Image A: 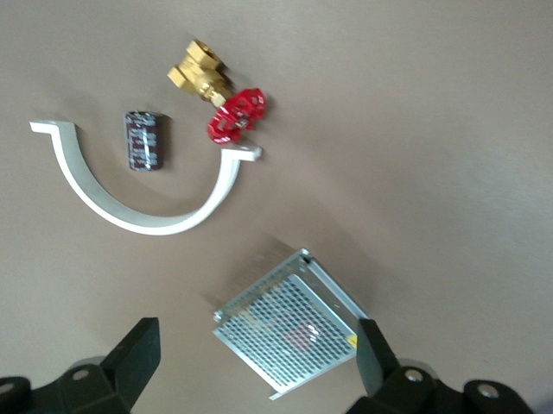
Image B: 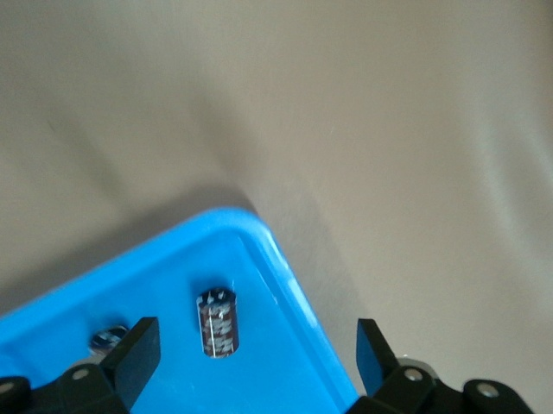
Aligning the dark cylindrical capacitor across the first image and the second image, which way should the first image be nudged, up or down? Down.
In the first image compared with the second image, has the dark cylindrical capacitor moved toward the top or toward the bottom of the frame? Toward the top.
